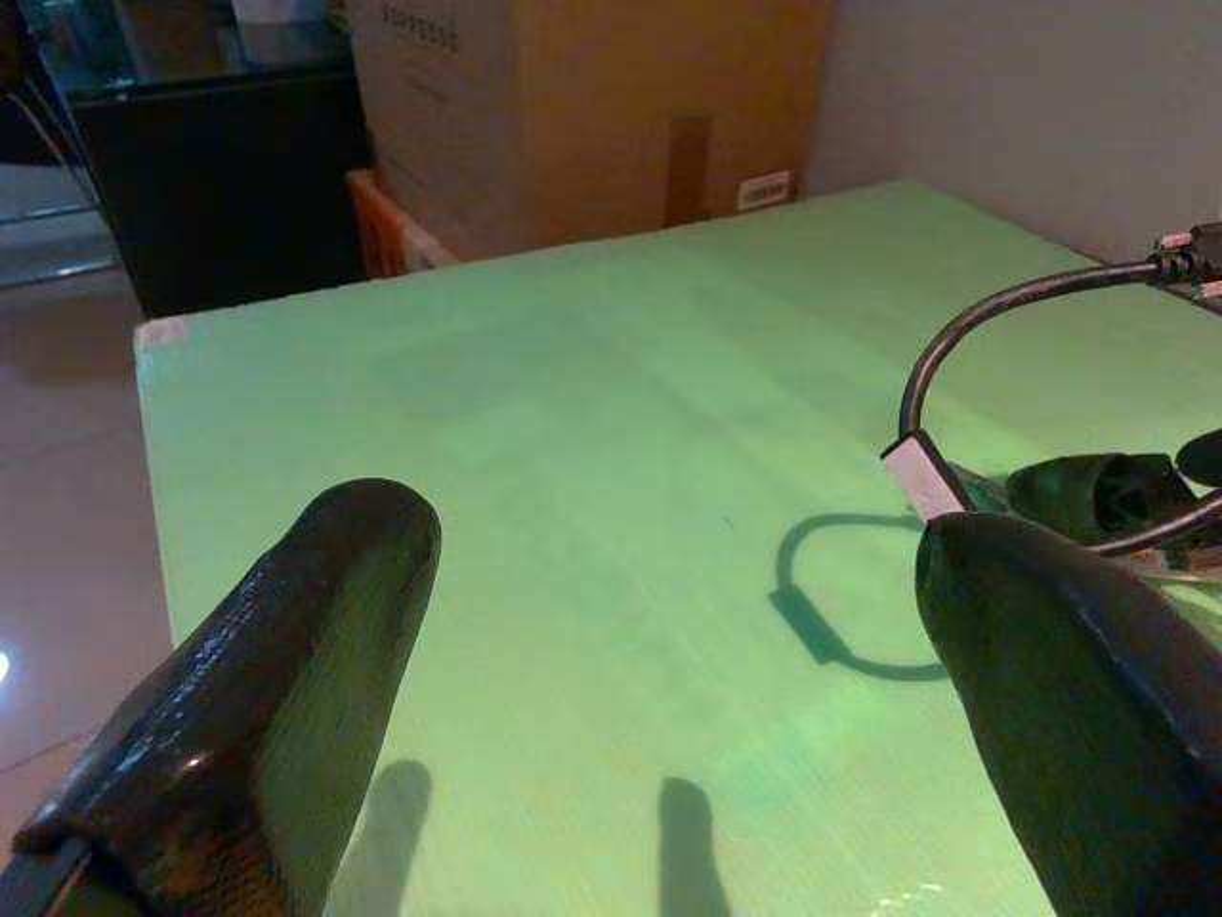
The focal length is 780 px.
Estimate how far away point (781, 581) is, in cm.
28.5
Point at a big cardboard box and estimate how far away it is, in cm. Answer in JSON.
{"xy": [537, 123], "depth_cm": 54.0}
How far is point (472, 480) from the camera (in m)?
0.318
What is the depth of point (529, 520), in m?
0.302
